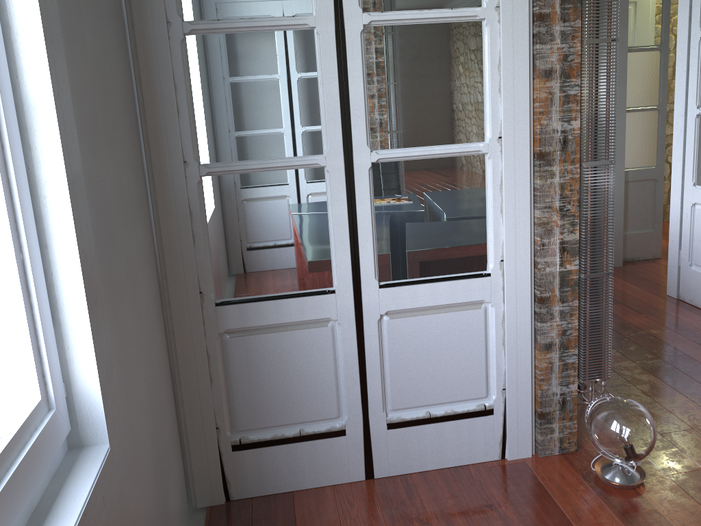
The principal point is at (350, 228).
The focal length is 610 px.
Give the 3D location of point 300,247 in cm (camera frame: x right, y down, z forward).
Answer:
(-17, 6, 202)

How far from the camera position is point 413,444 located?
2202 mm

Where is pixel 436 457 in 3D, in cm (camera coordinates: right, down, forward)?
(32, 84, 223)

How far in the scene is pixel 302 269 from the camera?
2.03 m

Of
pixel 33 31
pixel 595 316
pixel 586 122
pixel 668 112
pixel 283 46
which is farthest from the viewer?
pixel 668 112

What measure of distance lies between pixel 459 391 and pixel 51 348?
1.47m

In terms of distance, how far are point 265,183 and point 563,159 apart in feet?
3.30

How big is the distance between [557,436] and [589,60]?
53.3 inches

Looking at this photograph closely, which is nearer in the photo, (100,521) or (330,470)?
(100,521)

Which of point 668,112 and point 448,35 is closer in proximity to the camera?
point 448,35

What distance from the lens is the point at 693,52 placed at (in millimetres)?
3498

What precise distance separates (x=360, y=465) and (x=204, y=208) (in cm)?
107

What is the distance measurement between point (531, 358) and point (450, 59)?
1102mm

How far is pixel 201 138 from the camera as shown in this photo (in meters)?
1.90

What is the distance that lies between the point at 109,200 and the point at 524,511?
5.26 feet

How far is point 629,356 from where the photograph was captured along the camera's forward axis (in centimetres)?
306

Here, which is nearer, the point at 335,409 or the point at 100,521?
the point at 100,521

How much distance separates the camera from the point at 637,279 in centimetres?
428

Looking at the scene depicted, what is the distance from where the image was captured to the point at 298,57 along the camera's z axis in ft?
6.23

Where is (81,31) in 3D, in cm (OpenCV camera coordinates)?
(-59, -43, 133)

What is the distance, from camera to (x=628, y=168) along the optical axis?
15.1 feet

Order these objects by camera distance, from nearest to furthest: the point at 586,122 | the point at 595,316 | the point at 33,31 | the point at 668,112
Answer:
the point at 33,31 → the point at 586,122 → the point at 595,316 → the point at 668,112

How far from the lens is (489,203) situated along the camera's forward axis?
6.83 feet
